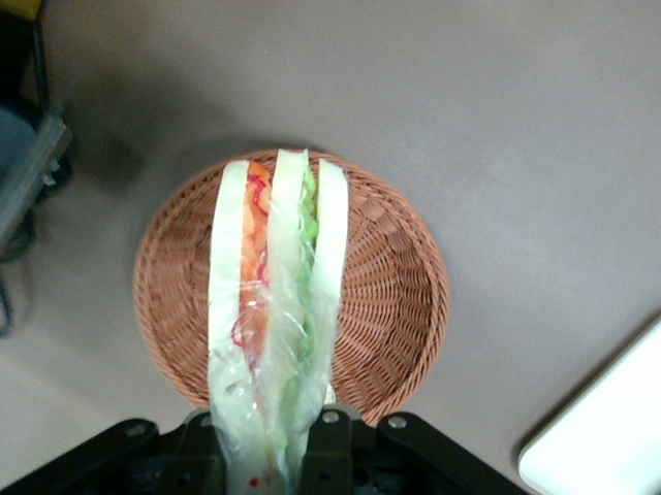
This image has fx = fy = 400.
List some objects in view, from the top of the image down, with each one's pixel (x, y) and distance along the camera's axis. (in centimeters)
1. brown wicker basket: [394, 314]; 41.4 cm
2. white rectangular object: [607, 441]; 46.4 cm

